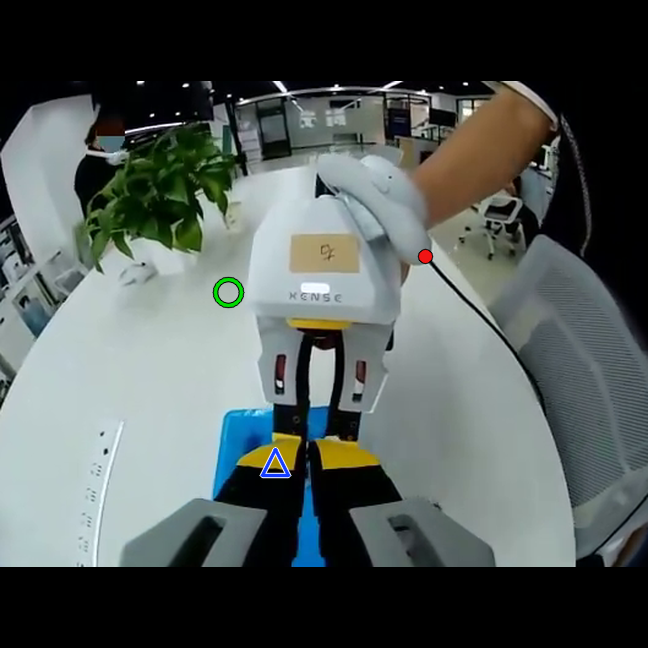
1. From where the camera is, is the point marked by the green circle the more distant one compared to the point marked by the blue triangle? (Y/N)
Y
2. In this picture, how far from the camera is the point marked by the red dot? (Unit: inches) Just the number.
3.9
